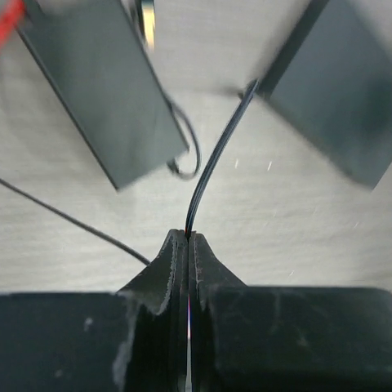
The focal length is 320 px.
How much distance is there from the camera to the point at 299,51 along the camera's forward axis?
9.42 inches

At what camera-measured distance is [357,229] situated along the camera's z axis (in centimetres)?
36.2

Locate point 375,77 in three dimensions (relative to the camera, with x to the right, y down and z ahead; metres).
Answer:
(0.155, -0.102, 0.276)

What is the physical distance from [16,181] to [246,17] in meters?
0.20

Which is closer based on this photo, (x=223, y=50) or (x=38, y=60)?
(x=38, y=60)

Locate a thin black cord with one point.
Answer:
(214, 159)

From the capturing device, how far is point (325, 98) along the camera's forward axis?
261 mm

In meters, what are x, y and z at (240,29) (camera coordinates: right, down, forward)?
(0.034, -0.127, 0.244)

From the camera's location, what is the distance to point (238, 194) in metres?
0.29

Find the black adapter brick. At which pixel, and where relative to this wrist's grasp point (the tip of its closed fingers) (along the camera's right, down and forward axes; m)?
(99,91), offset (-0.051, -0.079, 0.033)

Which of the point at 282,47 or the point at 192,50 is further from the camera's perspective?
the point at 282,47

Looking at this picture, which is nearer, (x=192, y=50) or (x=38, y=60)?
(x=38, y=60)

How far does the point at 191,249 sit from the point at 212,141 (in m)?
0.16

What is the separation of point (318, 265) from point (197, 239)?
272 millimetres

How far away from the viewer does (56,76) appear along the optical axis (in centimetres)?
17.4

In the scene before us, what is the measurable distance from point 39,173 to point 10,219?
0.124ft

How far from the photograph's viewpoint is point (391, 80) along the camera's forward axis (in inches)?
11.15

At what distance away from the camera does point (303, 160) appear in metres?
0.30

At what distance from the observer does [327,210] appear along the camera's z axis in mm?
334
